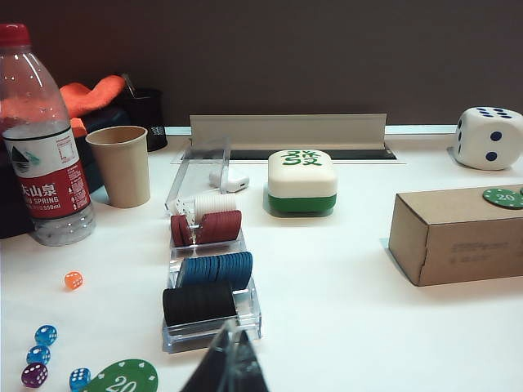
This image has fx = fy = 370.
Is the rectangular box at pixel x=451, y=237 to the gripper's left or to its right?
right
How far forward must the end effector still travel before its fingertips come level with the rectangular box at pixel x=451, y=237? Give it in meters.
0.208 m
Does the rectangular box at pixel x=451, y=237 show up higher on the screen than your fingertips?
yes
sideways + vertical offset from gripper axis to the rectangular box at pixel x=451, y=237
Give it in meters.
right 0.169 m, down 0.112 m
